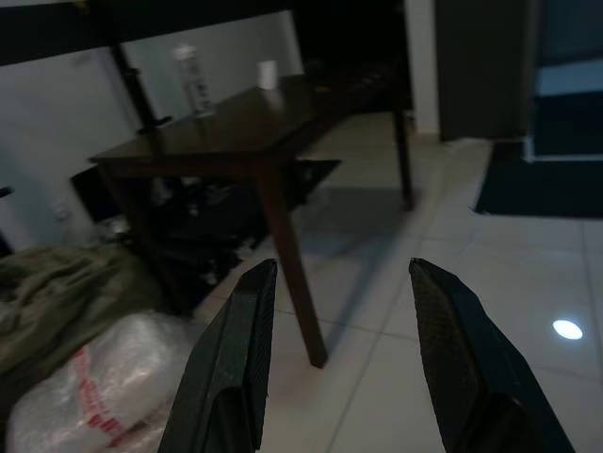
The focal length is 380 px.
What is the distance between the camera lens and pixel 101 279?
112.8 centimetres

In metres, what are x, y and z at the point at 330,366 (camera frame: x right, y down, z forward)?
(0.087, 0.434, 1.156)

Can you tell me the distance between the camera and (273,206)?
0.876 metres

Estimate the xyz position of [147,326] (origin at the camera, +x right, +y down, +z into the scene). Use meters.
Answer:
(-0.423, 0.285, 1.054)

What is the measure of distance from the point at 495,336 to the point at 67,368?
120.2cm

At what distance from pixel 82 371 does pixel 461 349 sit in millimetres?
1152

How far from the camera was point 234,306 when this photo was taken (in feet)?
0.278

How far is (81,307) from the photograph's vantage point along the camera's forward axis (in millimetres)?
1074

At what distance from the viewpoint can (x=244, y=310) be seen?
8.4cm

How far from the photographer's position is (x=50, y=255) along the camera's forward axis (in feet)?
4.109

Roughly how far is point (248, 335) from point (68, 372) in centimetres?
116.3

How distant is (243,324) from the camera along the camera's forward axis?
8.1cm

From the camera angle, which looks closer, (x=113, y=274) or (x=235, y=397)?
(x=235, y=397)

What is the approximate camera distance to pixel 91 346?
1040mm

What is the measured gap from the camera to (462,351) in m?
0.078

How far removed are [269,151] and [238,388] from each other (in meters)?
0.805

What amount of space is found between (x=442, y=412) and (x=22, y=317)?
1184 mm

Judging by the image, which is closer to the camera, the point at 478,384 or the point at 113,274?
the point at 478,384

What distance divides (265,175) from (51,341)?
0.738 m

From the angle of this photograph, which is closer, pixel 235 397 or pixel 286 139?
pixel 235 397

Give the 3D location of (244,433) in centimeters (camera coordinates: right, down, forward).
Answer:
(-1.1, 4.0, 7.3)
